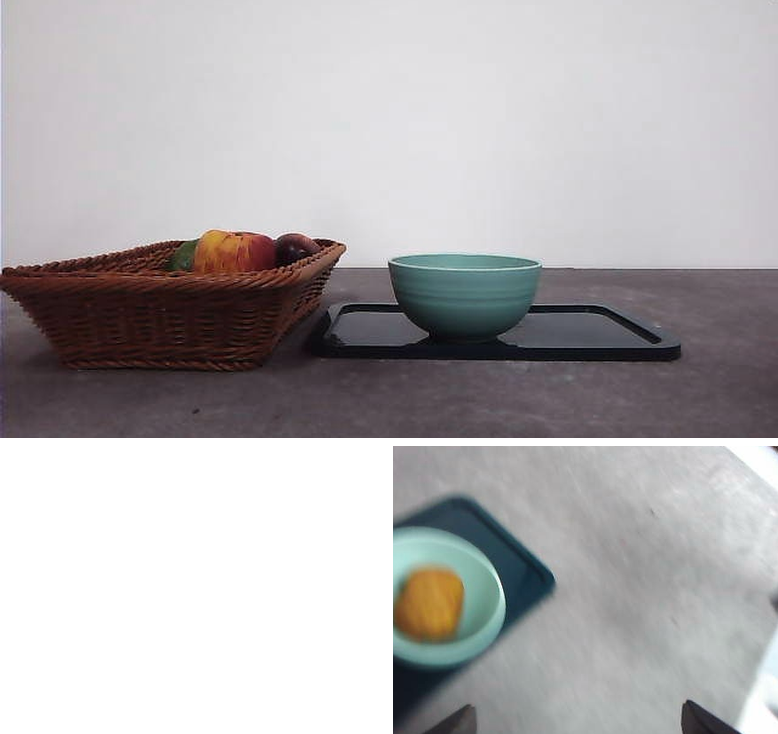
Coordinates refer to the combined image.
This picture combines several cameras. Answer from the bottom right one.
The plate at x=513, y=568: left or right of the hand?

left

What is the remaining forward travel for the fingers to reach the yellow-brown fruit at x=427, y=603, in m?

0.221 metres

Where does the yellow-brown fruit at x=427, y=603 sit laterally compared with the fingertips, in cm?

13.1 centimetres left

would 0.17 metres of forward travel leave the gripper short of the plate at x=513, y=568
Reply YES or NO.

YES

